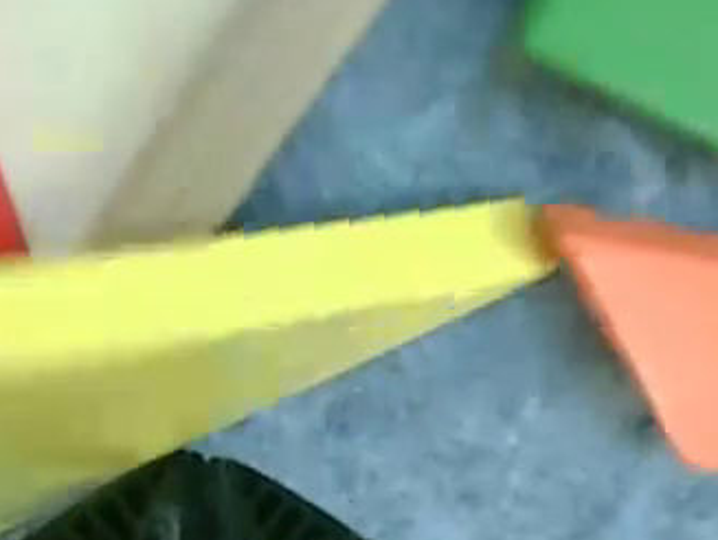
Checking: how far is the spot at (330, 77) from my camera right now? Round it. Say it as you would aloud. Ten centimetres
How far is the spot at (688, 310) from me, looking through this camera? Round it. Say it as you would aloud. Eleven centimetres
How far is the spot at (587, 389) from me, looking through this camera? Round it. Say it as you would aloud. Twelve centimetres
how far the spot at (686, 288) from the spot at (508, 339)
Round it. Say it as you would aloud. Two centimetres
